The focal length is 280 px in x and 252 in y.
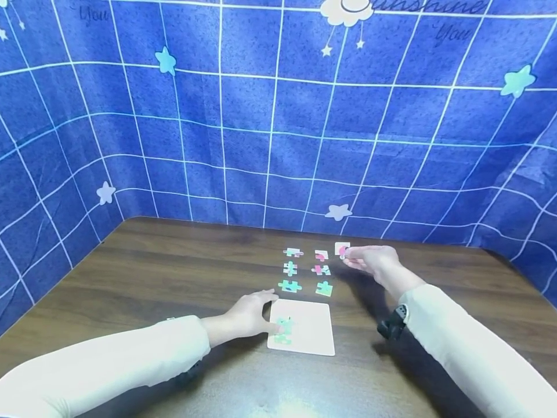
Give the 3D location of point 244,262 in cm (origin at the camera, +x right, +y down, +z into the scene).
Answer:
(-8.0, 13.8, 63.8)

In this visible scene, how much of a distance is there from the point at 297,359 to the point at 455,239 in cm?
54.7

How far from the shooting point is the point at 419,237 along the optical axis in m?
0.75

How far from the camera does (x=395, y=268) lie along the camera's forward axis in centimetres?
47.8

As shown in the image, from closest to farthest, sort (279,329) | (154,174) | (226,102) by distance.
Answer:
1. (279,329)
2. (226,102)
3. (154,174)

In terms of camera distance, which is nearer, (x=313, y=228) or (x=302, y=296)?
(x=302, y=296)

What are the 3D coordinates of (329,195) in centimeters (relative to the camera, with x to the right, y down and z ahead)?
(11.7, -3.4, 66.0)

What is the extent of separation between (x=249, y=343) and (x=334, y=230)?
402mm

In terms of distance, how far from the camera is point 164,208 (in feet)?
2.52

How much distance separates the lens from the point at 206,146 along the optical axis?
61.4cm

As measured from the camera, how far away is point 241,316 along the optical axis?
419 mm

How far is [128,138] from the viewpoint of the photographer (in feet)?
2.07

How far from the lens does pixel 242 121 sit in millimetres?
554

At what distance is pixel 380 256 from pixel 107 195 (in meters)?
0.66

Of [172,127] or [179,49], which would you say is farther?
[172,127]

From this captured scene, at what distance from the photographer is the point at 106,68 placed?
533 mm

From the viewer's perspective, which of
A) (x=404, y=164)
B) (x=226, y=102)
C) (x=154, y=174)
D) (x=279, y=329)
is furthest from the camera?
(x=154, y=174)

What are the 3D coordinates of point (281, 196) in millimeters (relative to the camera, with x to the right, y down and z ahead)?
(6, -34, 683)

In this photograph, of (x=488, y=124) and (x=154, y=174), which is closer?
(x=488, y=124)

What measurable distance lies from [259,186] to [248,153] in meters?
0.10

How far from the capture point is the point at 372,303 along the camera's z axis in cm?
55.8

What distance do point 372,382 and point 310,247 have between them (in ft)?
1.11

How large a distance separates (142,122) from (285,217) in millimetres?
429
